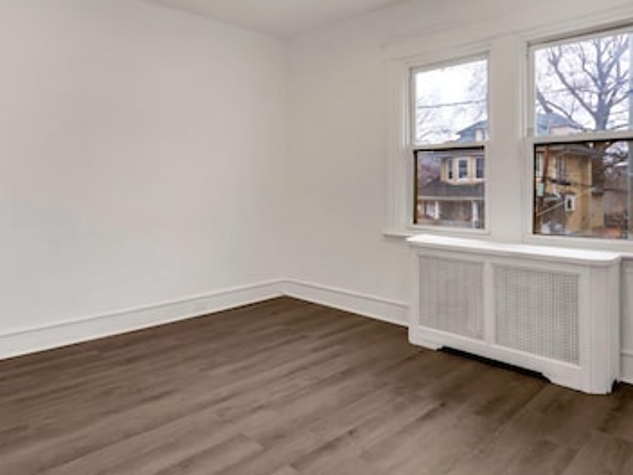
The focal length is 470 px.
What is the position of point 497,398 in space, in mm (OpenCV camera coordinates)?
(1030, 903, 2915)

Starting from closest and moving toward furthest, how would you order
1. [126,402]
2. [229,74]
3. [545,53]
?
[126,402] → [545,53] → [229,74]

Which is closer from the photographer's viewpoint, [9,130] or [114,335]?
[9,130]

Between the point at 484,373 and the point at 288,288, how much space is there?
95.3 inches

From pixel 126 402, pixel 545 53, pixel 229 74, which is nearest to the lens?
pixel 126 402

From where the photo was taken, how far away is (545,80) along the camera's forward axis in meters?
3.36

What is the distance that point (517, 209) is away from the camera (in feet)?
11.6

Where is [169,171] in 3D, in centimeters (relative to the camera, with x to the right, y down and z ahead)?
(-135, -62, 414)

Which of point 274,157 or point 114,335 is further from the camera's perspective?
point 274,157

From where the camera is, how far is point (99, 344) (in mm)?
3634

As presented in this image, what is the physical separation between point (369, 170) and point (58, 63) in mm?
2776

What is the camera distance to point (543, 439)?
2473mm

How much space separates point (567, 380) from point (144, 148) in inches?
139

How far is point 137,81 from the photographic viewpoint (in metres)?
3.81

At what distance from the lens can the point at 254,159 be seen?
190 inches

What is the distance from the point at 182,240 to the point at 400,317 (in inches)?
81.9

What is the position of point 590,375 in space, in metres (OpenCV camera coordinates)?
(1.59, 0.78, 2.97)

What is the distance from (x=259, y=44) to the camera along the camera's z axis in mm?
4724

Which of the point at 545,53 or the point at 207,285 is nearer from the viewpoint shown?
the point at 545,53

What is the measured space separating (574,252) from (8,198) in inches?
152

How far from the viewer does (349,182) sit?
456 centimetres

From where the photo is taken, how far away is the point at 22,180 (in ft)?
10.7

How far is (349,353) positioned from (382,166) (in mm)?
1711
